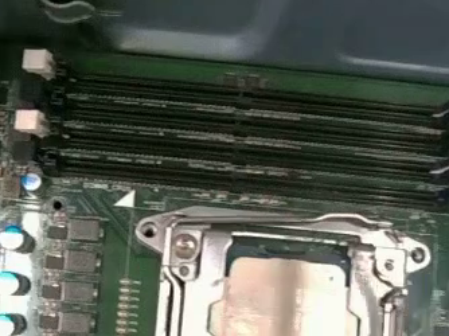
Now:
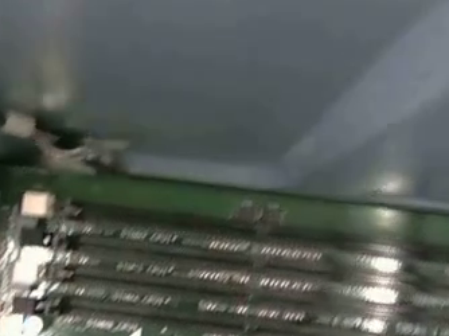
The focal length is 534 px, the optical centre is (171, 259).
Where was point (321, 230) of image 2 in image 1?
[299, 95]
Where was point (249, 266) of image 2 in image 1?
[233, 128]
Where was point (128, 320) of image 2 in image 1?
[122, 182]
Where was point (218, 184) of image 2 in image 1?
[202, 56]
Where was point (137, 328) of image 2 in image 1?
[131, 189]
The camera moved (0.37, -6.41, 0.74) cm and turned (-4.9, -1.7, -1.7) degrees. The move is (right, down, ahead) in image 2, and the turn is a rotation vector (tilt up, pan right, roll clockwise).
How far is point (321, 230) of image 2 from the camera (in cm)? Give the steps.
In image 1: (299, 95)
Lens distortion: small
Without the rotation = (299, 95) rotated by (4.9, 1.7, 1.7) degrees = (326, 46)
Parallax in y = 46 − 230 = -184 px
Pixels from centre = 46 − 259 = -213 px
Depth = (focal length × move down − pixels from centre × move ahead) / parallax = (534 × (-6.41) − (-213) × 0.74) / (-184) = (-3422.94 − (-157.62)) / (-184) = -3265.32 / (-184) = 17.7 cm
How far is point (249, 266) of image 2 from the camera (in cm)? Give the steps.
In image 1: (233, 128)
Lens distortion: small
Without the rotation = (233, 128) rotated by (4.9, 1.7, 1.7) degrees = (256, 80)
Parallax in y = 80 − 266 = -186 px
Pixels from centre = 80 − 259 = -179 px
Depth = (focal length × move down − pixels from centre × move ahead) / parallax = (534 × (-6.41) − (-179) × 0.74) / (-186) = (-3422.94 − (-132.46)) / (-186) = -3290.48 / (-186) = 17.7 cm
